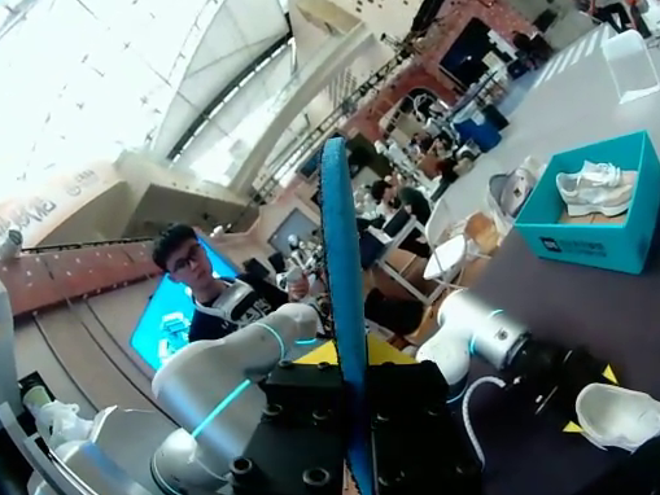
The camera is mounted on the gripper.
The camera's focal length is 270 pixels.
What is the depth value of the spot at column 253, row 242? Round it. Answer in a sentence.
From where the picture was taken, the spot at column 253, row 242 is about 7.7m away.

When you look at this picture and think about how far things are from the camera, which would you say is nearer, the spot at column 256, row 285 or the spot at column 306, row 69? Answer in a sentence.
Between the spot at column 256, row 285 and the spot at column 306, row 69, the lens is nearest to the spot at column 256, row 285.

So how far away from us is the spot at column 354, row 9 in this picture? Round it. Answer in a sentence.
Along the camera's viewing axis, the spot at column 354, row 9 is 5.7m out.

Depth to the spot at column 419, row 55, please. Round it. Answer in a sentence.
Relative to the camera, the spot at column 419, row 55 sits at a depth of 5.6m.

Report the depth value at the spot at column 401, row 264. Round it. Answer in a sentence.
The depth at the spot at column 401, row 264 is 3.8m.

